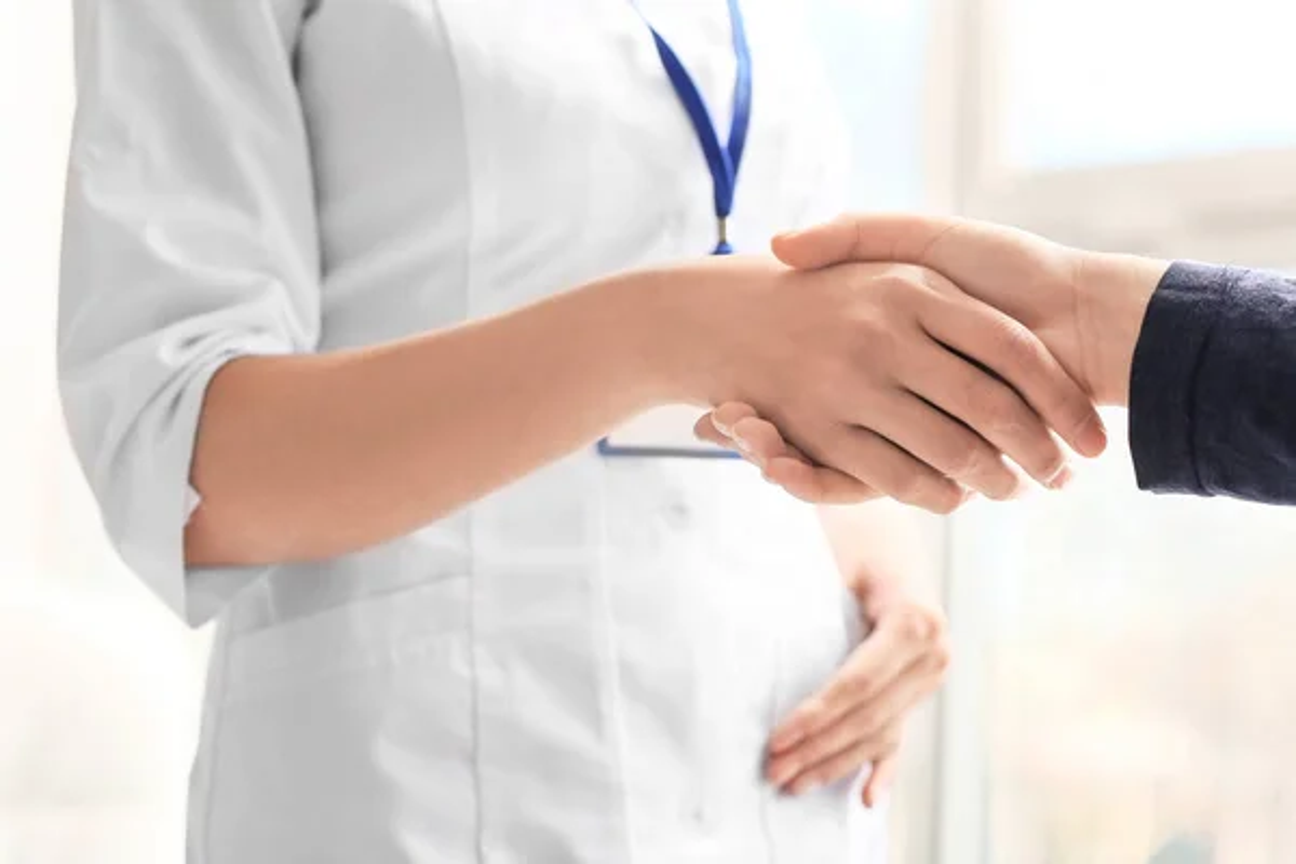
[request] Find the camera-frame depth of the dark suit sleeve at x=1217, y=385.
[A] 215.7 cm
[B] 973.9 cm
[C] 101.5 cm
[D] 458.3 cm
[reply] C
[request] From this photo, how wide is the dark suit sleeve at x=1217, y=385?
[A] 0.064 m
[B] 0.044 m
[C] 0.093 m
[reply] C
